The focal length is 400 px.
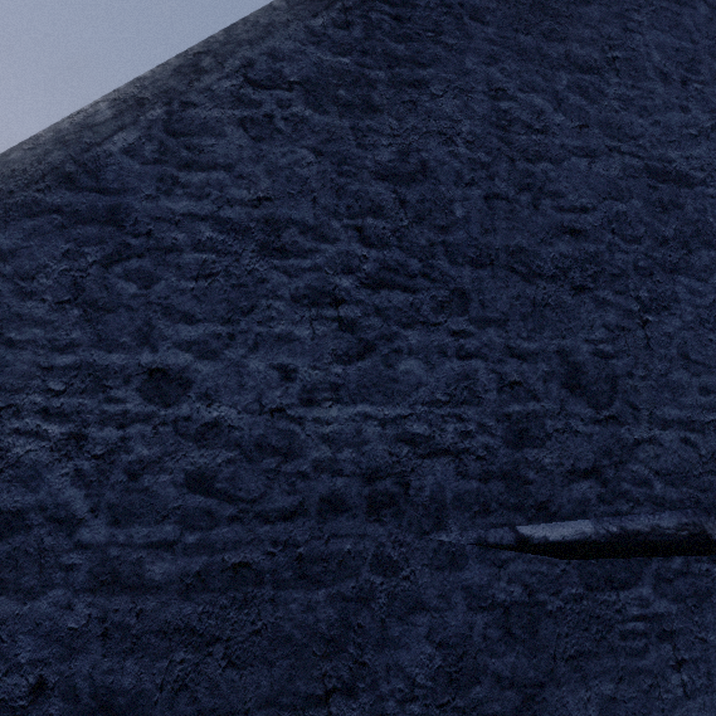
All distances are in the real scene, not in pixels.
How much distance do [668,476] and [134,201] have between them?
3359mm

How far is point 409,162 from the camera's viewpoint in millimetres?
2384

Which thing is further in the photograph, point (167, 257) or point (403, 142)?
point (403, 142)

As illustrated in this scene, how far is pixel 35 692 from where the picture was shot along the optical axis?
5.62ft

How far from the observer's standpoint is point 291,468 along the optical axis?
2022 millimetres

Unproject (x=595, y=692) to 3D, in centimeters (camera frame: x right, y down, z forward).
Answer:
(122, 172, 214)

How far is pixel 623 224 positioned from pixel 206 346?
2662mm

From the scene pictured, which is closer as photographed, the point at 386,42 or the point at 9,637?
the point at 9,637

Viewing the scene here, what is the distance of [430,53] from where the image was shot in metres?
2.53

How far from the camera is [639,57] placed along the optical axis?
2840 millimetres

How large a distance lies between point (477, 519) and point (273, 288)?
163cm

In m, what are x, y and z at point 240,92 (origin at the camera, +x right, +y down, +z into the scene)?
(-0.67, -1.52, 2.26)

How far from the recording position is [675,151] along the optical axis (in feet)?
9.06

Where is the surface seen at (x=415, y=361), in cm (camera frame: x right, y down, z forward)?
(31, 2, 221)

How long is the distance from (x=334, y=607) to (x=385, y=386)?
1.09m

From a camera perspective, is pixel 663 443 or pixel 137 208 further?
pixel 663 443

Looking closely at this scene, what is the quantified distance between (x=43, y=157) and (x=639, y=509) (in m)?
3.74

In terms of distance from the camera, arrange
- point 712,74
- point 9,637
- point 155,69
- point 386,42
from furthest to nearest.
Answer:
point 712,74, point 386,42, point 155,69, point 9,637

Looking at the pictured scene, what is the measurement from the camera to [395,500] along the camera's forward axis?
209 cm

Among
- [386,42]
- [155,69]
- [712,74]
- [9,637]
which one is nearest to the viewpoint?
[9,637]

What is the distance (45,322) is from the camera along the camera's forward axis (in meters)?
1.91

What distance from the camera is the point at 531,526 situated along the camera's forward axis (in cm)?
220

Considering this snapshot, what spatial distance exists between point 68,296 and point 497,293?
227 centimetres
